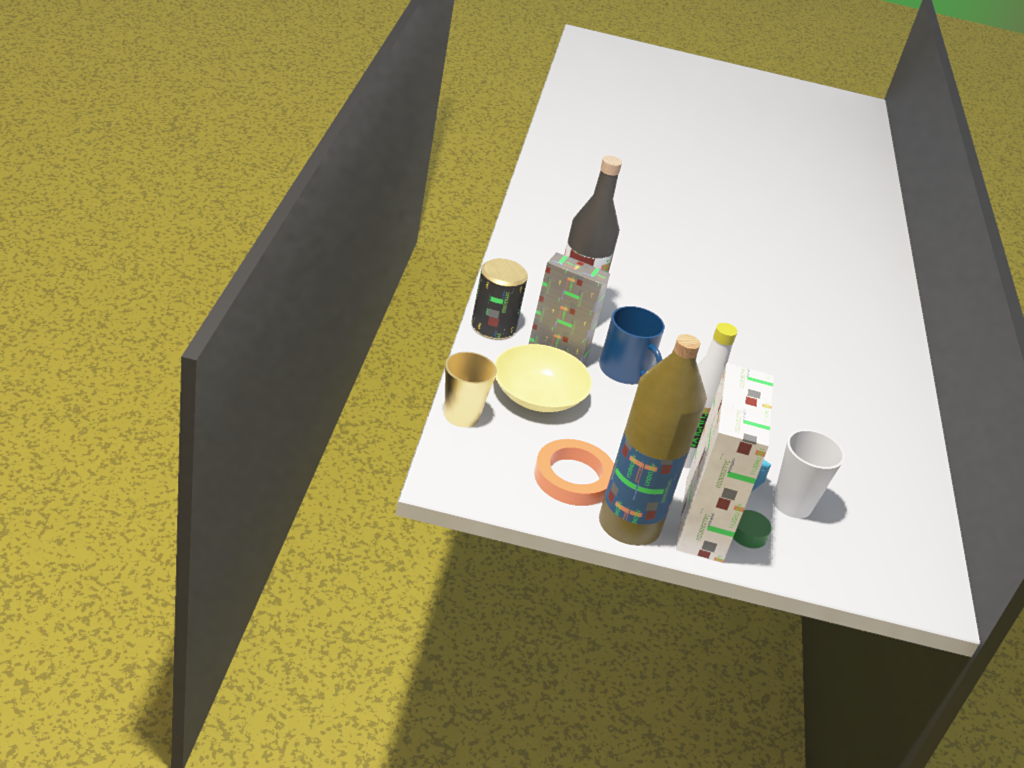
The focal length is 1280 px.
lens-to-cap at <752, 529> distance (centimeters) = 175
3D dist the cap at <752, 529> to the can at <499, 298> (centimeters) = 53
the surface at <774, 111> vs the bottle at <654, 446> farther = surface at <774, 111>
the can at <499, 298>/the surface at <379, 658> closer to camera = can at <499, 298>
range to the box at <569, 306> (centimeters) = 195
